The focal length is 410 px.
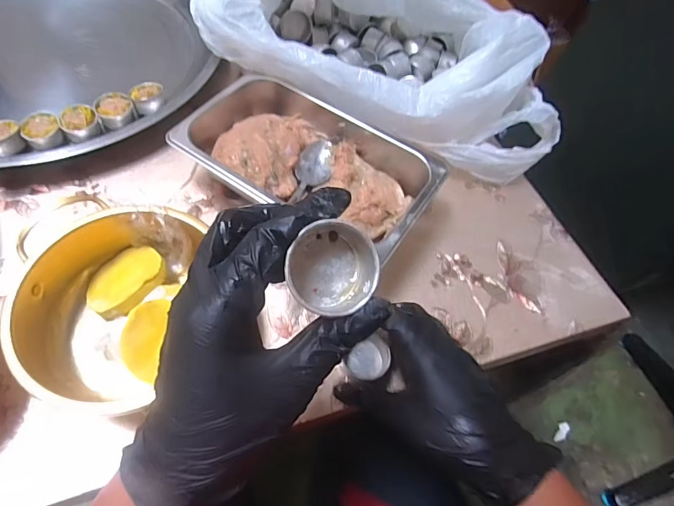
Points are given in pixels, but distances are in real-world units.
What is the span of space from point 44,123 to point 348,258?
0.45m

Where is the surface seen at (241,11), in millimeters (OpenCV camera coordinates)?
(-114, -282, 465)

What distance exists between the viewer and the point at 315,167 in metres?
0.46

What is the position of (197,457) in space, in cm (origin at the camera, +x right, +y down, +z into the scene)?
(-6.1, 8.8, 17.4)

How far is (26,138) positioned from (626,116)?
4.859 ft

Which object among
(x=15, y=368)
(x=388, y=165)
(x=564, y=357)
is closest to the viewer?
(x=15, y=368)

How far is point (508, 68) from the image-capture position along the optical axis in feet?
1.56

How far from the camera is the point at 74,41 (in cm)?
55.5

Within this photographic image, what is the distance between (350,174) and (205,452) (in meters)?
0.32

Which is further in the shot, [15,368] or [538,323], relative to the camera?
[538,323]

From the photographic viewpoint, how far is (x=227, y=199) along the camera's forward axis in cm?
45.2

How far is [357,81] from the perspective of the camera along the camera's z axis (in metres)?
0.44

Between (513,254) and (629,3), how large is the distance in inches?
41.92

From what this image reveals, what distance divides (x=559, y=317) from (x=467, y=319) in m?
0.09

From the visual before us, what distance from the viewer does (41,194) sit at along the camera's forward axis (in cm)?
42.7

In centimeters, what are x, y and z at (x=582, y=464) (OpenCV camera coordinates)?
(61.4, 53.5, 112.9)

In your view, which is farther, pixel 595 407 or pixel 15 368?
pixel 595 407

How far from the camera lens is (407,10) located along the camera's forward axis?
21.48 inches

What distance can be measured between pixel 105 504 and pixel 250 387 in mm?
105

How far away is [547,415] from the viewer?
3.973 ft

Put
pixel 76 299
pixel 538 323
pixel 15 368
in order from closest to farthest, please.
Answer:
pixel 15 368 → pixel 76 299 → pixel 538 323

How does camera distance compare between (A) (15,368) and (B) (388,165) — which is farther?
(B) (388,165)

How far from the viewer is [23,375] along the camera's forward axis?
0.887 feet
